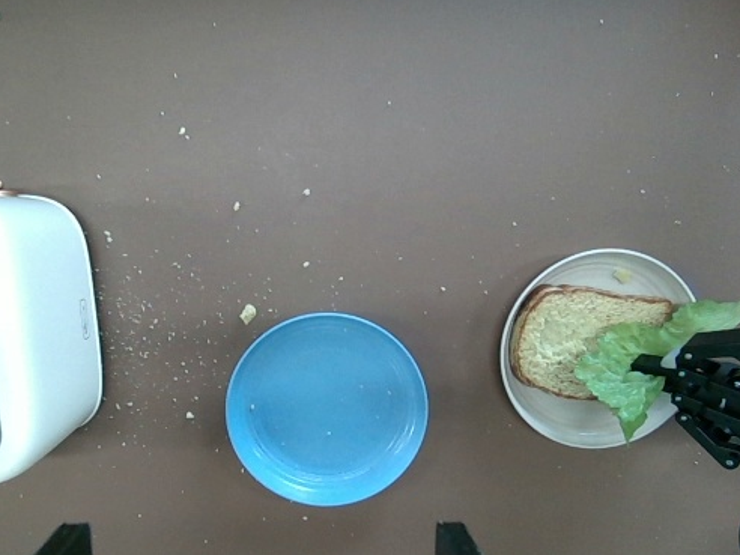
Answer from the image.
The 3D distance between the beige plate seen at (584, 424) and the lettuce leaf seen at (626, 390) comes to 8.5 cm.
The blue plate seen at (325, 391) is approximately 19.7 cm in width.
